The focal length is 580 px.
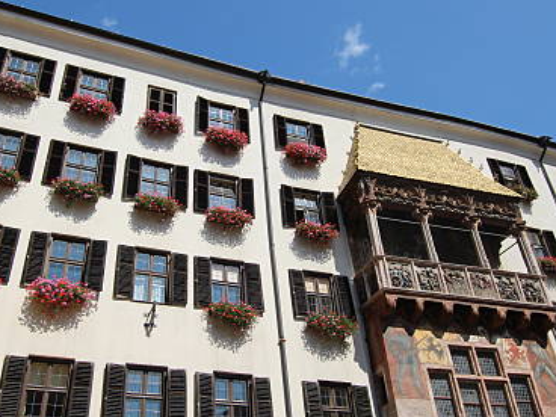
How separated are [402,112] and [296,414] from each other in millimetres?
14513

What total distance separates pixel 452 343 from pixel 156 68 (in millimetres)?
14189

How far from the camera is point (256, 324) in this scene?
17.1 m

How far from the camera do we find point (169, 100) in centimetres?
2116

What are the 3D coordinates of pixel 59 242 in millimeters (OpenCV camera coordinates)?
(-6234, 970, 16174)

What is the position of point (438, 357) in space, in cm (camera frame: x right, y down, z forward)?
(482, 449, 1791)

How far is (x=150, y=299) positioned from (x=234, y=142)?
6.91m

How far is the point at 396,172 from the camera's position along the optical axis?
2088 centimetres

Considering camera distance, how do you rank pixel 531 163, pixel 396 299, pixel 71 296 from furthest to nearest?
pixel 531 163 → pixel 396 299 → pixel 71 296

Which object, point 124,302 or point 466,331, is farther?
point 466,331

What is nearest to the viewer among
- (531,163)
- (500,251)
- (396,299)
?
(396,299)

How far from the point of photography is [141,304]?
15.9 m

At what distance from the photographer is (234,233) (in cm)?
1874

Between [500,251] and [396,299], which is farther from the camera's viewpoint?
[500,251]

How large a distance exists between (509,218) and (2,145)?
1765 centimetres

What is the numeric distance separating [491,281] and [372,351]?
4.85 meters

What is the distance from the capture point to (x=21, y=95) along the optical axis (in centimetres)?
1823

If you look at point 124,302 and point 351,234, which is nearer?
point 124,302

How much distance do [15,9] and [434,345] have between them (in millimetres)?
17981

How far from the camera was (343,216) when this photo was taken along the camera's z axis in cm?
2098

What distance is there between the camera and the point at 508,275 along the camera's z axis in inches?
790

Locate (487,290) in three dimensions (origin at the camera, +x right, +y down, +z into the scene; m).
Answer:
(6.76, 2.67, 19.40)

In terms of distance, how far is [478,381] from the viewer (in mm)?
17995
